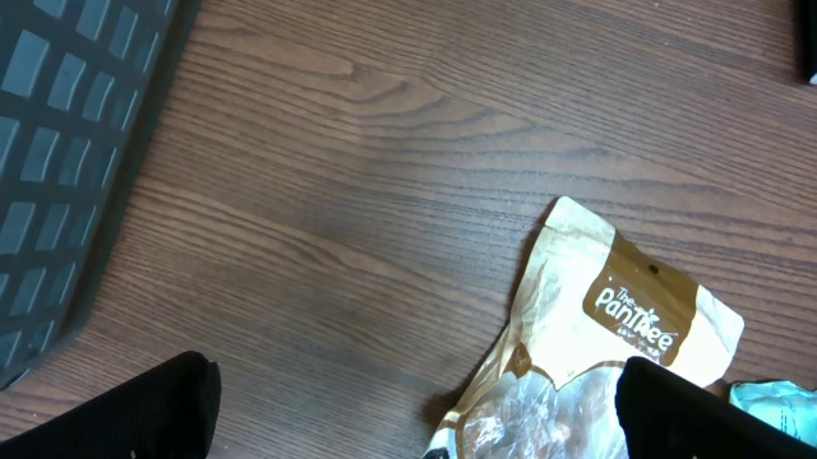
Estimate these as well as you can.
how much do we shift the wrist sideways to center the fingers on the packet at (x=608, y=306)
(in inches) right: 5
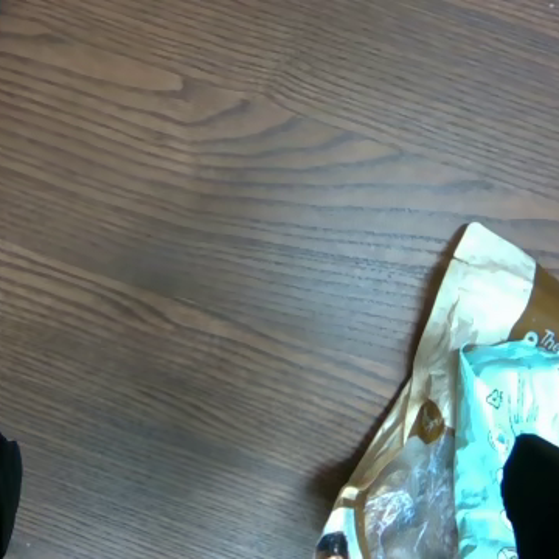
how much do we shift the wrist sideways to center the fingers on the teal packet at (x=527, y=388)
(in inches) right: 5
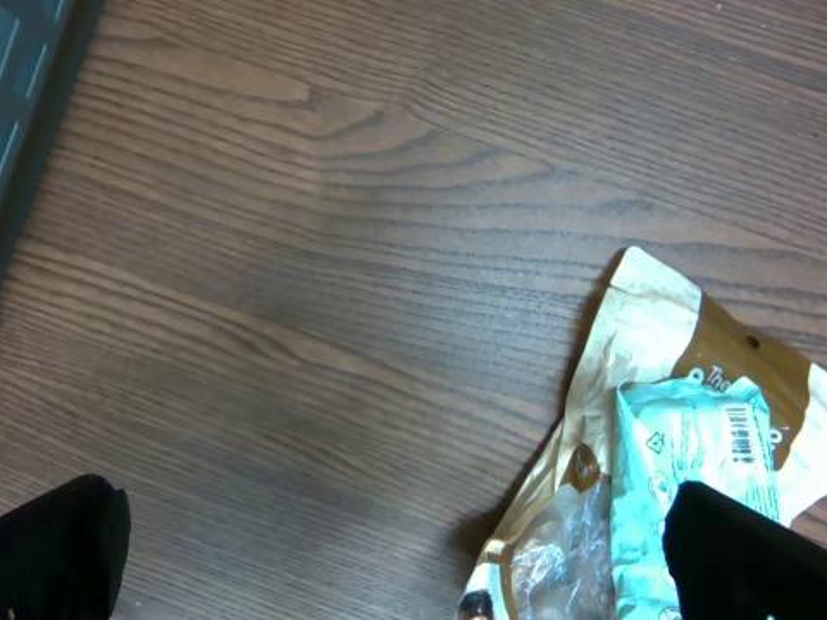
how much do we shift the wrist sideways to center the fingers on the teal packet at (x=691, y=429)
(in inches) right: 5
